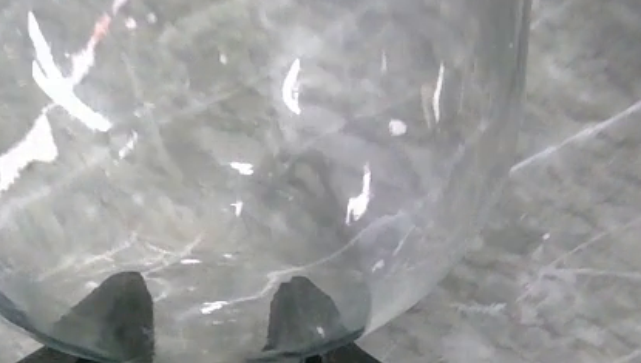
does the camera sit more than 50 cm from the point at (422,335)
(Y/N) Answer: N
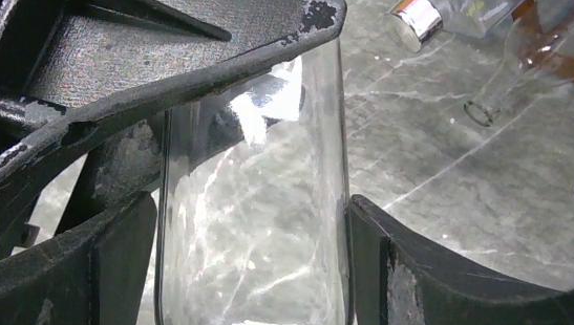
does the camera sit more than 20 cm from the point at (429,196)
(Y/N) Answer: Y
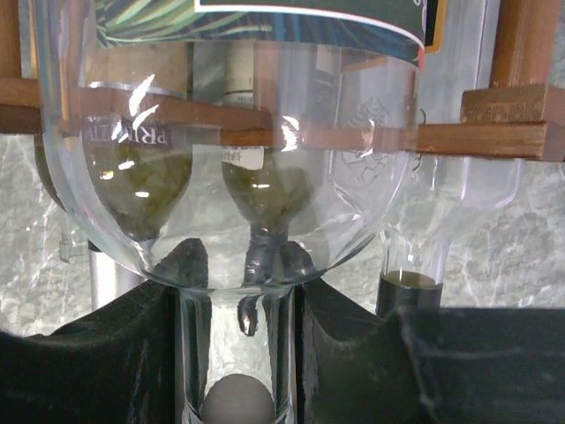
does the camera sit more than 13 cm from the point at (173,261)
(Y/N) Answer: N
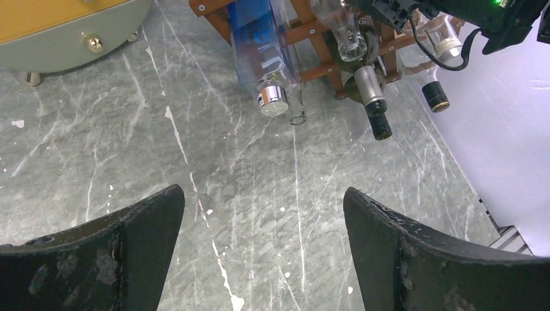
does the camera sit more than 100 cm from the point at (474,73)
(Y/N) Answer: N
